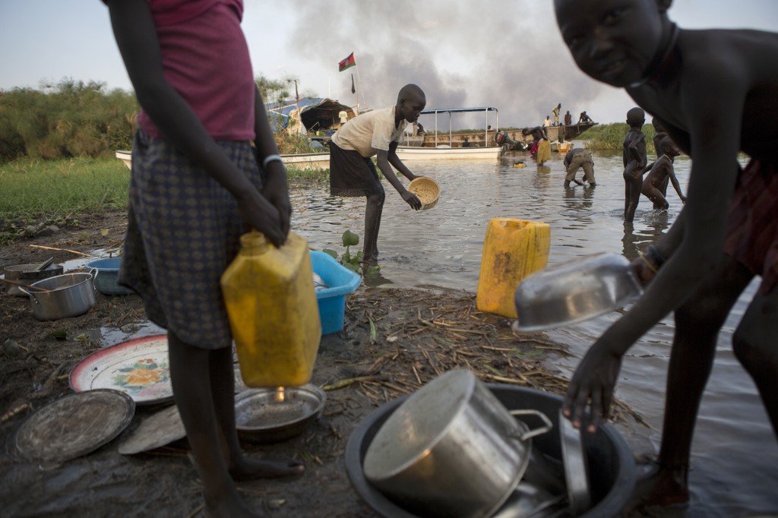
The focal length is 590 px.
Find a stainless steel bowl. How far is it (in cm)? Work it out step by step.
Position in the image: (575, 291)
Endpoints: (516, 310), (634, 273)
Size in pixels = sqrt((634 - 516)^2 + (310 - 273)^2) = 124 px
True size: about 29.9 cm
Depth = focal length * true size / size in pixels = 590 * 29.9 / 124 = 142.3 cm
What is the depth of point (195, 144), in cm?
123.2
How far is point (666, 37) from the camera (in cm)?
123.3
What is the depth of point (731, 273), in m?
1.42
